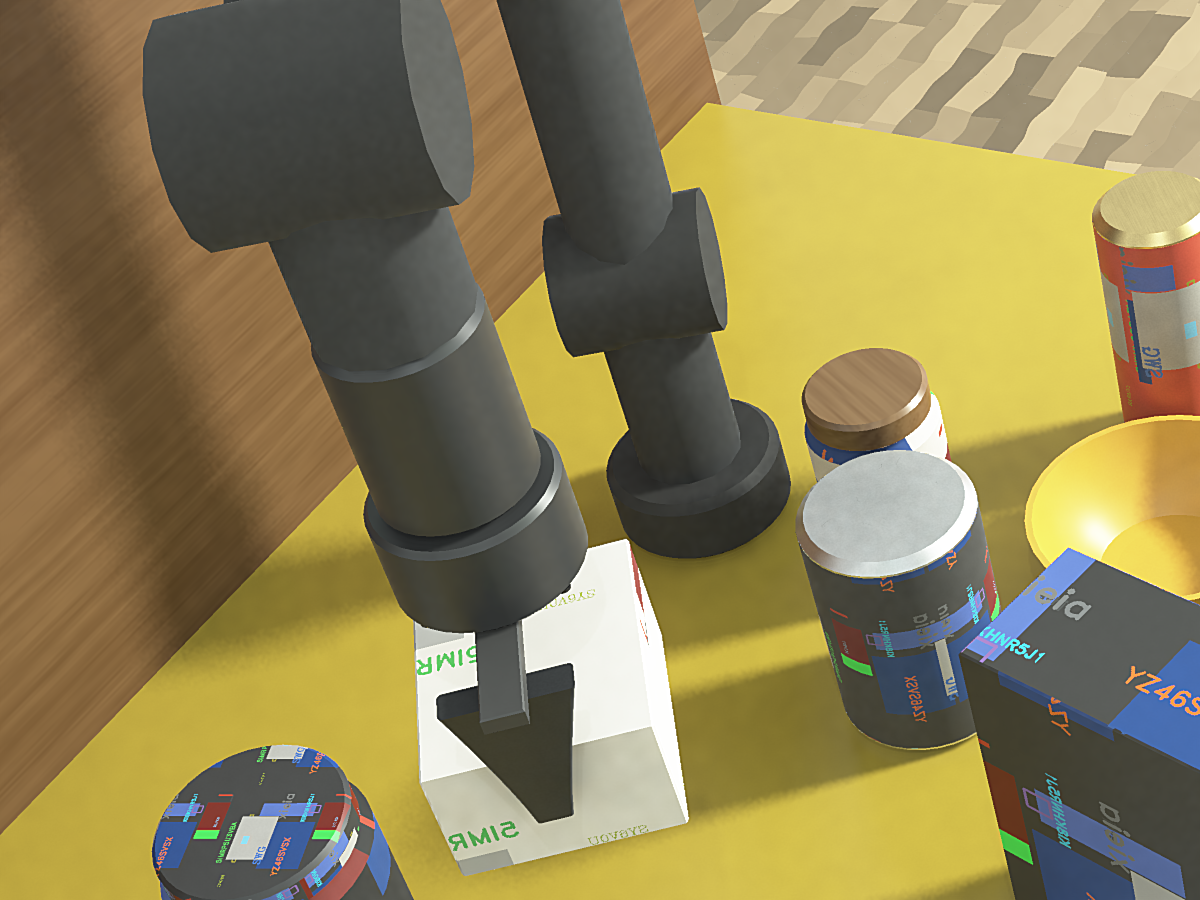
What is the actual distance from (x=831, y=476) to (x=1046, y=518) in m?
0.123

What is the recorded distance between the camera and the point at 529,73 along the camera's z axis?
103.5cm

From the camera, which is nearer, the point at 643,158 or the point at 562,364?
the point at 643,158

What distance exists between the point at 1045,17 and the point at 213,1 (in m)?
1.823

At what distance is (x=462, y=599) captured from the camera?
2.386 ft

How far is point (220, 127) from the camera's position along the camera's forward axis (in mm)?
630

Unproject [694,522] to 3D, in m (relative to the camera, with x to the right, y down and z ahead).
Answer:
(0.044, 0.034, 1.149)

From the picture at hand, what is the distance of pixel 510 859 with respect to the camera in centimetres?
78.1

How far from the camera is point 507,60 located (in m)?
1.315

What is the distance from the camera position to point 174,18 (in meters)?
0.648

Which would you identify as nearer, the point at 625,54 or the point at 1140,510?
the point at 625,54

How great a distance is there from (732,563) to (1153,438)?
20.1 cm

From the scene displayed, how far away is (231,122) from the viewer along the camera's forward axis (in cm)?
62.9

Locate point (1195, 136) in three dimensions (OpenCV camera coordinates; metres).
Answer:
(0.615, -0.324, 2.565)

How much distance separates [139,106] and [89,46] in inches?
1.61

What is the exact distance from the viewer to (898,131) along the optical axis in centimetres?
271.0

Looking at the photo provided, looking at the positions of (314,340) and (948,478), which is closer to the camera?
(314,340)
